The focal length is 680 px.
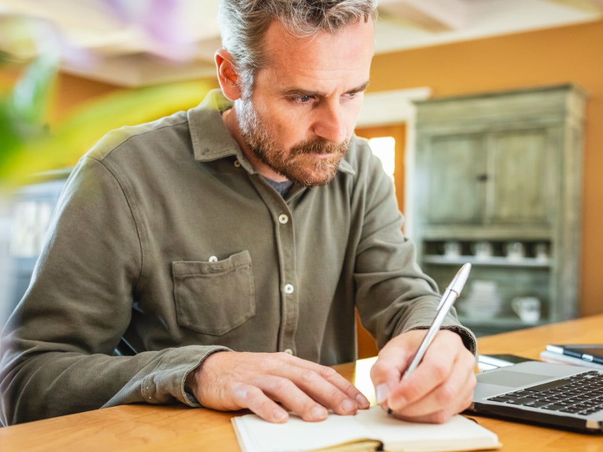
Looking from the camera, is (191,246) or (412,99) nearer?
(191,246)

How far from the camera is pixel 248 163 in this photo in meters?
1.34

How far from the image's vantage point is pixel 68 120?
0.88ft

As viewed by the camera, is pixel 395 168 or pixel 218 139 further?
pixel 395 168

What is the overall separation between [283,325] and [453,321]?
401 mm

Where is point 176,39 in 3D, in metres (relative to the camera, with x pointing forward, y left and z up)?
(0.25, 0.05, 0.07)

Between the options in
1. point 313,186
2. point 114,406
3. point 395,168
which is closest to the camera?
point 114,406

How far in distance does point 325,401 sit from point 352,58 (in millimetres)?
607

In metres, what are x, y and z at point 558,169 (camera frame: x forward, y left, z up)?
(4.22, -1.64, 0.36)

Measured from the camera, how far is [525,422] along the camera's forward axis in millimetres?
782

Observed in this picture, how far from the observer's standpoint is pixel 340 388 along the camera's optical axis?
82cm

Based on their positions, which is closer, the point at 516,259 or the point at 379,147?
the point at 516,259

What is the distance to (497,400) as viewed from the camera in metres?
0.83

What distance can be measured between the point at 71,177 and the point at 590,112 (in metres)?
4.08

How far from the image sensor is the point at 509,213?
174 inches

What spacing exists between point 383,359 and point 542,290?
3.96 metres

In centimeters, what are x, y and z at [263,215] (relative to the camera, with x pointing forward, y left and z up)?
(135, 7, 2)

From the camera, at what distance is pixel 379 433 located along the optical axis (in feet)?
2.31

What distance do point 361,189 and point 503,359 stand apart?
1.64 feet

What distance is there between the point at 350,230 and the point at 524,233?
3169 mm

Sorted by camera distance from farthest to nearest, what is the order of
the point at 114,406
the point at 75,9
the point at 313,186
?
the point at 313,186
the point at 114,406
the point at 75,9

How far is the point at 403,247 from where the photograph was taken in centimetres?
145

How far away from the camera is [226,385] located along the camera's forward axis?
83cm
